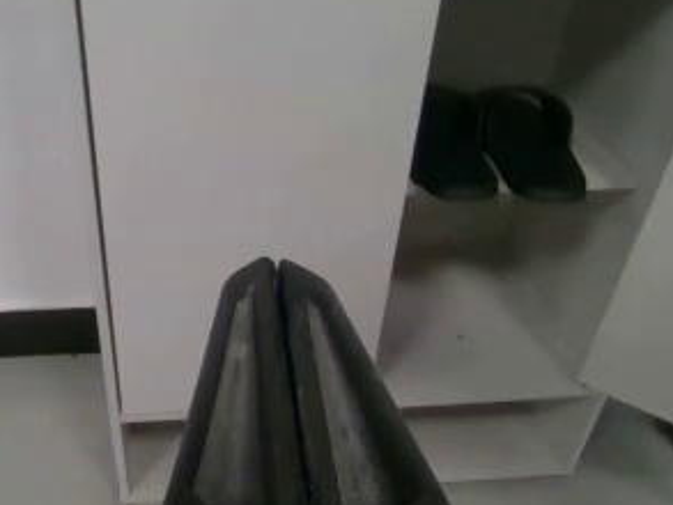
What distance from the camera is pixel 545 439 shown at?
0.798 m

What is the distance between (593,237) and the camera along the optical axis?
71.8 cm

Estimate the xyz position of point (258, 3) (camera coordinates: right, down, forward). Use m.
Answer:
(-0.050, -0.153, 0.472)

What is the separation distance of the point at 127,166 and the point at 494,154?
0.319 m

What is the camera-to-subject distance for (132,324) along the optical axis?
580 mm

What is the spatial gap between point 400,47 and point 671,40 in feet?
0.803

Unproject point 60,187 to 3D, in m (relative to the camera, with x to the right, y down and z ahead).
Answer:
(-0.287, -0.069, 0.752)

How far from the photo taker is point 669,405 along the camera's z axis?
0.689 meters

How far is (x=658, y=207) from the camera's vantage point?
2.076 feet

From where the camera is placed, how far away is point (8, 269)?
78.9 cm

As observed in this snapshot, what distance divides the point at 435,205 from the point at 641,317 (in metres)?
0.268

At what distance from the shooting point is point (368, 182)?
1.827 feet

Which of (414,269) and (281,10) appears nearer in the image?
(281,10)

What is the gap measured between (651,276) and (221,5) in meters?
0.413

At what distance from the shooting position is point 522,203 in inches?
33.94

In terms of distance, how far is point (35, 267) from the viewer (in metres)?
0.796

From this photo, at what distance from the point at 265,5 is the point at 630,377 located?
0.458 metres

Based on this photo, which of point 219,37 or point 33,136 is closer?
point 219,37

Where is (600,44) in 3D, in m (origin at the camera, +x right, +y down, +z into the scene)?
(0.229, -0.182, 0.725)

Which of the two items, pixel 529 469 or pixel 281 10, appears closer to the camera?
pixel 281 10

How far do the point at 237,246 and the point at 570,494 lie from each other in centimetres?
45.1
